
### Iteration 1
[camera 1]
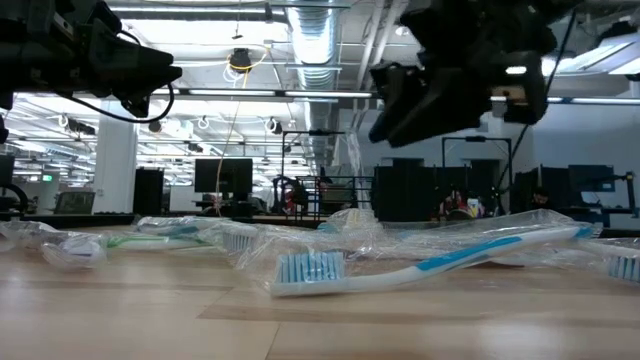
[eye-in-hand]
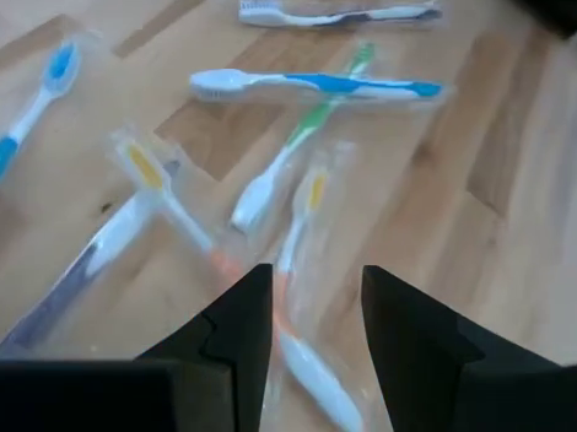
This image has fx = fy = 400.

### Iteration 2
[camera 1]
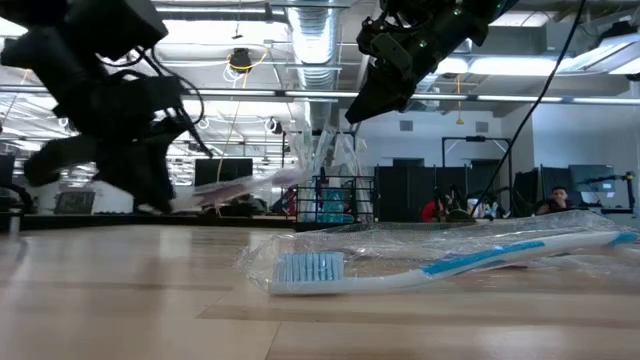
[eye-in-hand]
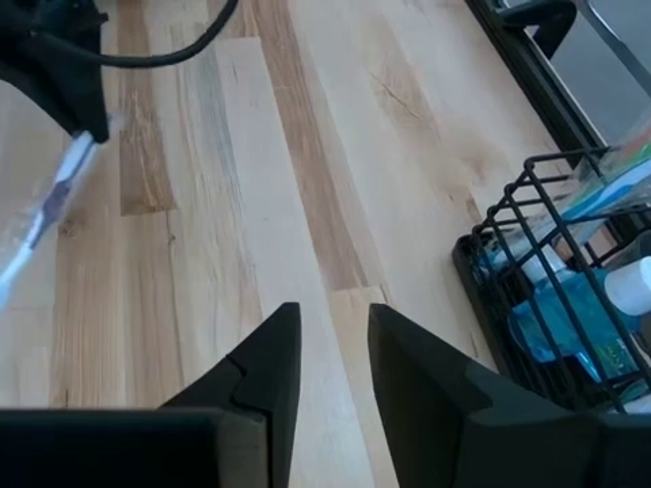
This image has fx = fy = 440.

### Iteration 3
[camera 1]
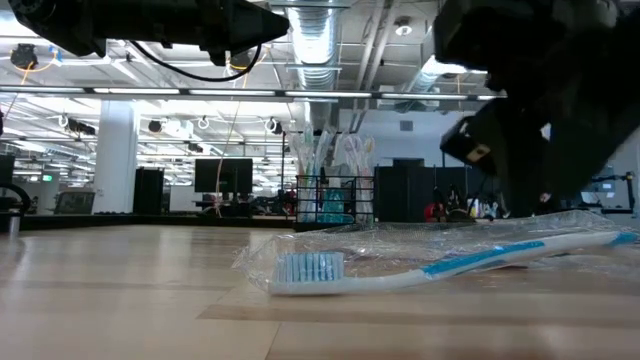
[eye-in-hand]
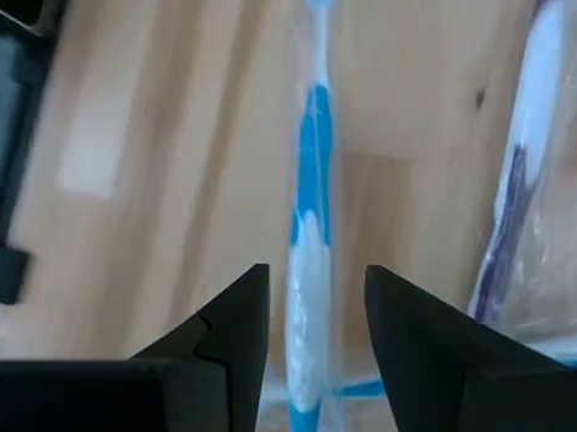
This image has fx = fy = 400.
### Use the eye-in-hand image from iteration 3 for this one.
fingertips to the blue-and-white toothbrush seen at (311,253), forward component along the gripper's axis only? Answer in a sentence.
The remaining forward travel before the fingers are even with the blue-and-white toothbrush seen at (311,253) is 1.0 inches.

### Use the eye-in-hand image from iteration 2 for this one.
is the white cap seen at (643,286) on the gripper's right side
yes

